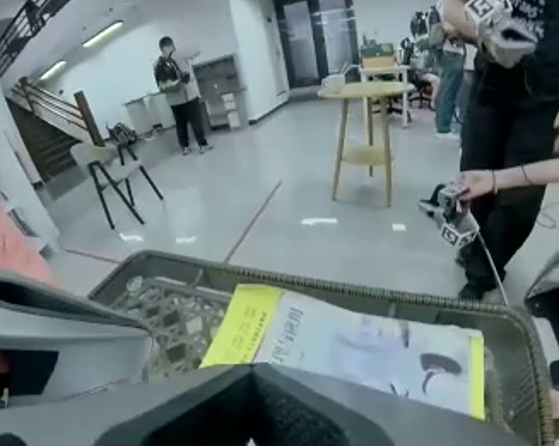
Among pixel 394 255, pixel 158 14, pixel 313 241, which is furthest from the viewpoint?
pixel 158 14

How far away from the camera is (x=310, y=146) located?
3.003 m

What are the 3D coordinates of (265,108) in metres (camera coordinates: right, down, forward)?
(-0.262, -2.386, 5.174)

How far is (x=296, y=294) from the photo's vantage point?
281mm

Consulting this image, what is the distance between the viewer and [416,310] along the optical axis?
0.967 ft

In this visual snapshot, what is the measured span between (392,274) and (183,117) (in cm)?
339.4

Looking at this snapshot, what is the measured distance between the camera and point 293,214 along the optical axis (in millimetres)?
1789

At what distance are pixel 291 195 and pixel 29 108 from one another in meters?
6.318

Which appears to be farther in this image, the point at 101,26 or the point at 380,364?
the point at 101,26

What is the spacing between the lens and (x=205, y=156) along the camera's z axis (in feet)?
11.203

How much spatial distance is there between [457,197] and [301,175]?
174.8 centimetres

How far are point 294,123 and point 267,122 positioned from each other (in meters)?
0.701

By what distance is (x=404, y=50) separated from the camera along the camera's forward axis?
3062mm

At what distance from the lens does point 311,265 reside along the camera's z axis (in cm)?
133.5

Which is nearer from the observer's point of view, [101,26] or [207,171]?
[207,171]

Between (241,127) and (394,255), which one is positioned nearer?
(394,255)

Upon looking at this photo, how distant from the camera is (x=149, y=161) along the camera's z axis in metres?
3.707

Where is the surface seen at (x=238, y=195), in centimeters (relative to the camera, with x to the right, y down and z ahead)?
(-34.8, -23.6, 218.6)

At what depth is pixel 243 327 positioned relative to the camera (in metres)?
0.261

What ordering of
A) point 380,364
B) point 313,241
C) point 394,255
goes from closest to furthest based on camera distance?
point 380,364 → point 394,255 → point 313,241

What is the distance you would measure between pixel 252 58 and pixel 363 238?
453.6cm

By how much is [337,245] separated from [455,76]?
2.322m

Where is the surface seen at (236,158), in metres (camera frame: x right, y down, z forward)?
(-0.516, -0.800, 3.105)
